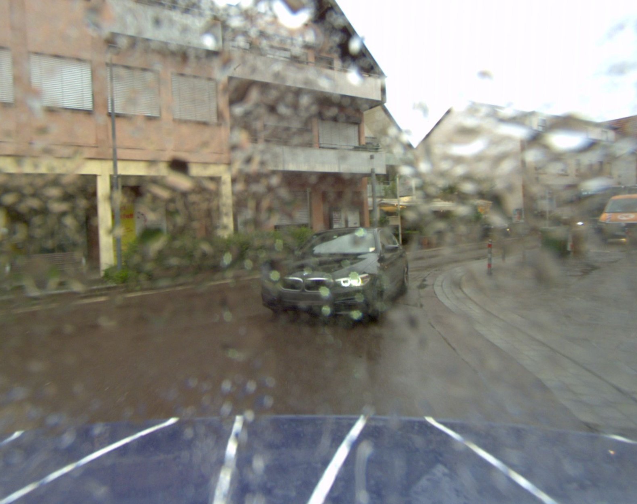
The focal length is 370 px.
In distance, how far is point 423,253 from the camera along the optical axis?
759 inches

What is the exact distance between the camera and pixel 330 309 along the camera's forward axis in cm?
547

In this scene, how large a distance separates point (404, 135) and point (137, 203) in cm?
2758

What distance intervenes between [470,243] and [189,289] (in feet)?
67.6

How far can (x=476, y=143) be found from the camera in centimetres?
3252

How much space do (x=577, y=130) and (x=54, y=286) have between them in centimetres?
3945

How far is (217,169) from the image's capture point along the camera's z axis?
1183 cm

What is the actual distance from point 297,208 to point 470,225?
1264 centimetres

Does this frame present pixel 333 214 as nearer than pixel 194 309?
No

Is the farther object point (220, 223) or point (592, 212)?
point (592, 212)

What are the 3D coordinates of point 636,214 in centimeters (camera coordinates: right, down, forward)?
(1350, -175, 1951)

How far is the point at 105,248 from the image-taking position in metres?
9.73

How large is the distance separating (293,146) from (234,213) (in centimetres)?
468

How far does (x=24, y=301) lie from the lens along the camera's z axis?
716 centimetres

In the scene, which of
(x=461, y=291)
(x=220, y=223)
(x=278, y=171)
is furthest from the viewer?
(x=278, y=171)

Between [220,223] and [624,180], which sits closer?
[220,223]

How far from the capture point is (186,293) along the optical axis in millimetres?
9586

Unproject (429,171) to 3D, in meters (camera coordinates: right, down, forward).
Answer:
(9.52, -7.37, 35.75)

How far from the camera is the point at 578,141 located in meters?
32.4

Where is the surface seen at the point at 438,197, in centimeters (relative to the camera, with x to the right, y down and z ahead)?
(808, -397, 2842)

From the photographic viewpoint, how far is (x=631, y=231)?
1956 cm

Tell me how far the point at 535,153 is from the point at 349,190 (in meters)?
18.5

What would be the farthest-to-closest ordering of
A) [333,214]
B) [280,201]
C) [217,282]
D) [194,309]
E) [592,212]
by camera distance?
[592,212] > [333,214] > [280,201] > [217,282] > [194,309]
